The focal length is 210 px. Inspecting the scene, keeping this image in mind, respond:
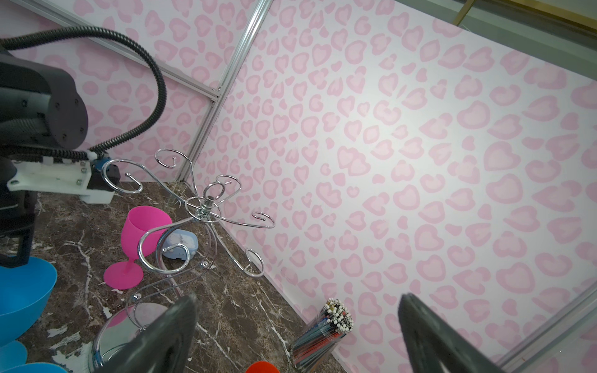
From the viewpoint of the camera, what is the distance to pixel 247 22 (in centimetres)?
80.4

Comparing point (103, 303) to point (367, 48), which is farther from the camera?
point (367, 48)

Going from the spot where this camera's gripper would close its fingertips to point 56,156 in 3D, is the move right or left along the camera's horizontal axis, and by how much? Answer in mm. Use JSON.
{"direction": "left", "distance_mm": 226}

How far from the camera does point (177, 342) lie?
8.3 centimetres

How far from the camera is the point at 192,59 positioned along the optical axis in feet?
2.41

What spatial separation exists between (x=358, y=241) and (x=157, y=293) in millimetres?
566

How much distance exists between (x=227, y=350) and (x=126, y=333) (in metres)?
0.21

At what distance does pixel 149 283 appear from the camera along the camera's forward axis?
1.687 ft

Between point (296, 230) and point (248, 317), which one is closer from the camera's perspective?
point (248, 317)

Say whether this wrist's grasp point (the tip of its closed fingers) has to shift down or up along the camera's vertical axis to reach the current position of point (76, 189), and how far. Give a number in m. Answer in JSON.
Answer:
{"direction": "up", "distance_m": 0.048}

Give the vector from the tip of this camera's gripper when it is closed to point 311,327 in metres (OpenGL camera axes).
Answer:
(0.040, -0.302, -0.467)

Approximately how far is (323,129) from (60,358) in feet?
2.51

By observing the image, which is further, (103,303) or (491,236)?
(491,236)

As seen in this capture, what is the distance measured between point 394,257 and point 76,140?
714 mm

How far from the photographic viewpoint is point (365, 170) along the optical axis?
673 millimetres

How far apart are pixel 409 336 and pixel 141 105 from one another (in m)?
0.90

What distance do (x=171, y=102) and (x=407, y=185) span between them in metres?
0.85

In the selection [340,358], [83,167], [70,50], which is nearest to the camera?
[83,167]

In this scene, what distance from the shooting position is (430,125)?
0.60m

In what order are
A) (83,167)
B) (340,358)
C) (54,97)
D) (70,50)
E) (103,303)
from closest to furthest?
(54,97) → (83,167) → (103,303) → (70,50) → (340,358)

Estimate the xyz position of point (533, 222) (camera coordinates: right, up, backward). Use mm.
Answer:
(577, -80, -508)

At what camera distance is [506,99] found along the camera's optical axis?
0.53 meters

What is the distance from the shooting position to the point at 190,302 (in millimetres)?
94

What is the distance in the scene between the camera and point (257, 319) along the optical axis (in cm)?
61.1

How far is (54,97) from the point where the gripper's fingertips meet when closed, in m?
0.26

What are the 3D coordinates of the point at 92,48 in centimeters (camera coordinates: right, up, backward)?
(-53.0, 33.8, -54.1)

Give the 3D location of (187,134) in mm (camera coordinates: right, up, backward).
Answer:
(-465, 211, -895)
